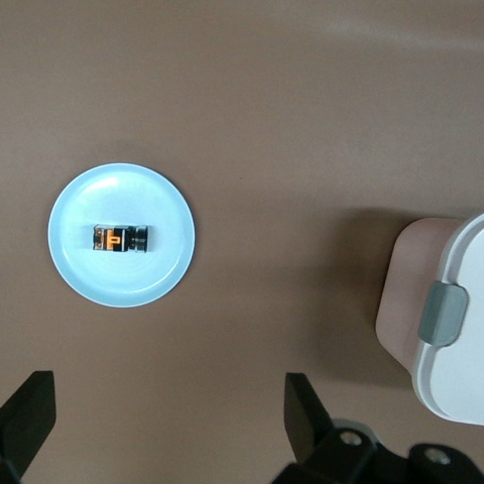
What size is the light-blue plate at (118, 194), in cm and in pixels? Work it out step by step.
Real span ≈ 18.5 cm
Edges: (48, 235), (194, 235)
Apparent span = 194 − 48 = 146 px
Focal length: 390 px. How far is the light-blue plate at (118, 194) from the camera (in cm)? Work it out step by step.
Distance from the camera = focal length × real span ÷ apparent span = 390 × 18.5 ÷ 146 = 49.4 cm
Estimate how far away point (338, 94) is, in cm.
50.4
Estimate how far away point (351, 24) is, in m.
0.491
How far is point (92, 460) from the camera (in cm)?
56.7
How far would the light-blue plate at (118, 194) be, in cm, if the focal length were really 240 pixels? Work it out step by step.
Distance from the camera = focal length × real span ÷ apparent span = 240 × 18.5 ÷ 146 = 30.4 cm
